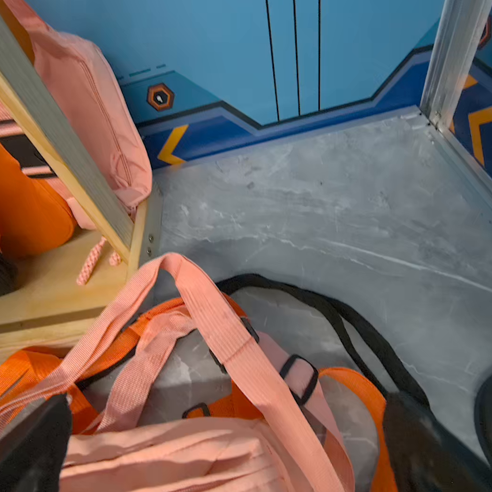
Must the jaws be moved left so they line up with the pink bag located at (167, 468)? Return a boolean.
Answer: true
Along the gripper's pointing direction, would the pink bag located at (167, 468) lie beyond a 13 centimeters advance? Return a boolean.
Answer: false
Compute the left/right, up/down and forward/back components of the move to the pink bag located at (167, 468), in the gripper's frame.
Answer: 4.5 centimeters to the left, 16.0 centimeters down, 7.1 centimeters forward
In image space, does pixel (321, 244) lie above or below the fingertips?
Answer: above
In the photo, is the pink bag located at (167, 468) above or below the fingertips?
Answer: below
